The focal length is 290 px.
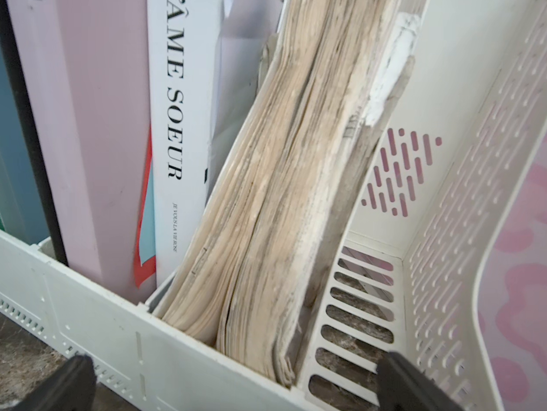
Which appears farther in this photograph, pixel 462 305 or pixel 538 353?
pixel 538 353

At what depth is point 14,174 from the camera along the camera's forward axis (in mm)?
167

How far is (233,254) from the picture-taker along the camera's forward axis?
135 mm

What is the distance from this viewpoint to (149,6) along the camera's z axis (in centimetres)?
13.6

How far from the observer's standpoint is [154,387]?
0.158 metres

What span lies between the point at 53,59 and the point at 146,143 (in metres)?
0.068

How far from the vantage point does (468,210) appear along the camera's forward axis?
0.246 m

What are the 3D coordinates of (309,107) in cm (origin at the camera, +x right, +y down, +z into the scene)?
(1.6, -4.3, 14.1)

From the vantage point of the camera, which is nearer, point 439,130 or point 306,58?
point 306,58

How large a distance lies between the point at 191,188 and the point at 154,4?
0.092 metres

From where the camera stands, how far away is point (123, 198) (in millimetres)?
166

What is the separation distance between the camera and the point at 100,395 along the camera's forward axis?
0.179 metres

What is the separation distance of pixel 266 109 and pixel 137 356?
0.456 ft

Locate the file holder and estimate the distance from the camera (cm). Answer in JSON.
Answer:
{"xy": [97, 317], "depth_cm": 14.9}

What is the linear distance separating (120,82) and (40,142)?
47 millimetres

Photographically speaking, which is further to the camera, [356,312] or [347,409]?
[356,312]

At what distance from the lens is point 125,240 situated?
0.589ft

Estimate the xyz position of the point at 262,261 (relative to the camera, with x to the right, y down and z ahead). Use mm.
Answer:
(-6, 24, 133)
